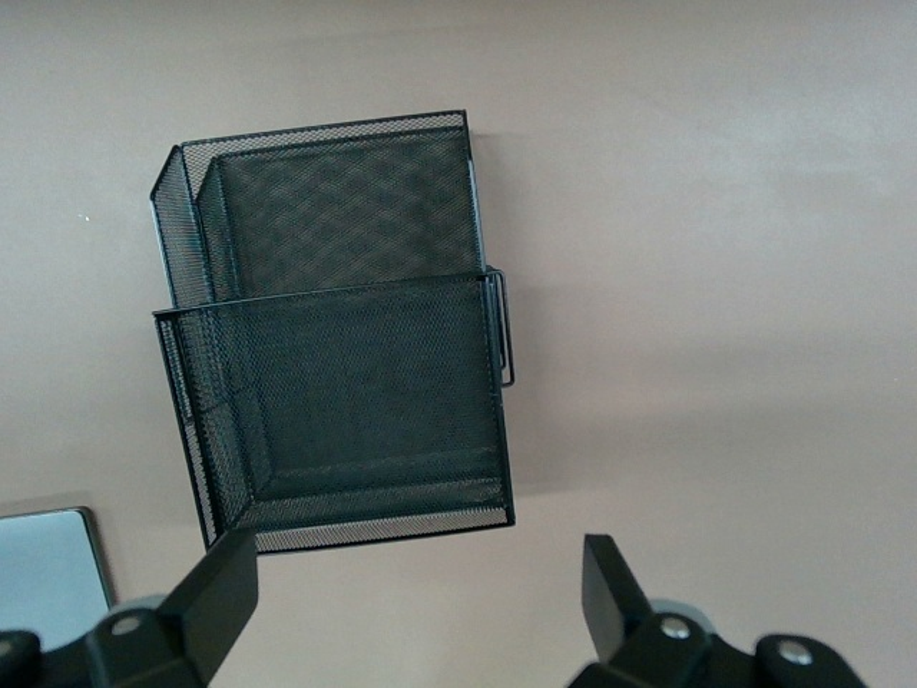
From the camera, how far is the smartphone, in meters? 0.60 m.
